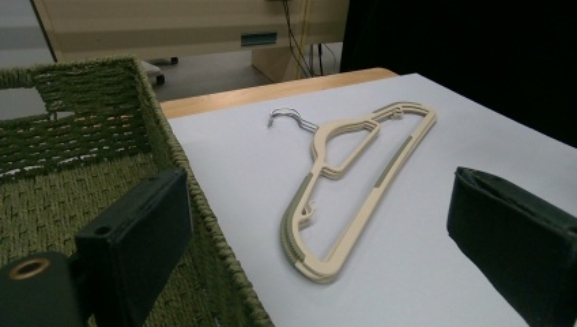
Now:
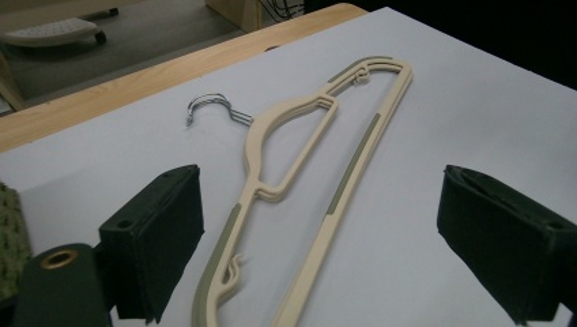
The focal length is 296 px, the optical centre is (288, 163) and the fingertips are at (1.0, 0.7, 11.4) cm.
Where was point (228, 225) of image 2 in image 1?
[304, 183]
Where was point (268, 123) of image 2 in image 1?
[330, 130]
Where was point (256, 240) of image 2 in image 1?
[322, 197]
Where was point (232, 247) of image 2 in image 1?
[307, 196]
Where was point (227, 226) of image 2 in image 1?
[304, 184]
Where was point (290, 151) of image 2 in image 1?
[345, 151]
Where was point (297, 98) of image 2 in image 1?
[351, 119]
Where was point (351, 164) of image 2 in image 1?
[391, 162]
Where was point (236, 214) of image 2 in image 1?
[309, 179]
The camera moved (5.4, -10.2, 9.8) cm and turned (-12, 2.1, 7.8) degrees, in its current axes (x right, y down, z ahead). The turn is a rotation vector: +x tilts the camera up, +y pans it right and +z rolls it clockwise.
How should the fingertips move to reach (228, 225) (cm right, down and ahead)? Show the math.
In image 1: (304, 183)
Lens distortion: small
Corrected for the turn = (304, 183) rotated by (12, -2.1, -7.8) degrees = (292, 119)
Parallax in y = 119 - 225 = -106 px
Pixels from centre = 119 - 163 = -44 px
Depth = (focal length * move down - pixels from centre * move ahead) / parallax = (296 * (-10.2) - (-44) * 9.8) / (-106) = (-3019.2 - (-431.2)) / (-106) = -2588 / (-106) = 24.4 cm
Right of the camera = (x - centre x) * depth / focal length = (228 - 288) * 24.4 / 296 = -4.9 cm
Down from the camera = (y - centre y) * depth / focal length = (225 - 163) * 24.4 / 296 = 5.1 cm
Offset = (right, down, depth) - fingertips = (-4.9, 5.1, 24.4) - (1.0, 0.7, 11.4) = (-5.9, 4.4, 13.0) cm
Would closing now pinch that exact spot? no
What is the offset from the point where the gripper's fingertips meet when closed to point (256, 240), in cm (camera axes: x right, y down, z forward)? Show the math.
In image 1: (322, 197)
Lens distortion: small
Corrected for the turn = (322, 197) rotated by (12, -2.1, -7.8) degrees = (311, 131)
Parallax in y = 131 - 240 = -109 px
Pixels from centre = 131 - 163 = -32 px
Depth = (focal length * move down - pixels from centre * move ahead) / parallax = (296 * (-10.2) - (-32) * 9.8) / (-109) = (-3019.2 - (-313.6)) / (-109) = -2705.6 / (-109) = 24.8 cm
Right of the camera = (x - centre x) * depth / focal length = (256 - 288) * 24.8 / 296 = -2.7 cm
Down from the camera = (y - centre y) * depth / focal length = (240 - 163) * 24.8 / 296 = 6.5 cm
Offset = (right, down, depth) - fingertips = (-2.7, 6.5, 24.8) - (1.0, 0.7, 11.4) = (-3.7, 5.8, 13.4) cm
Would closing now pinch that exact spot? no
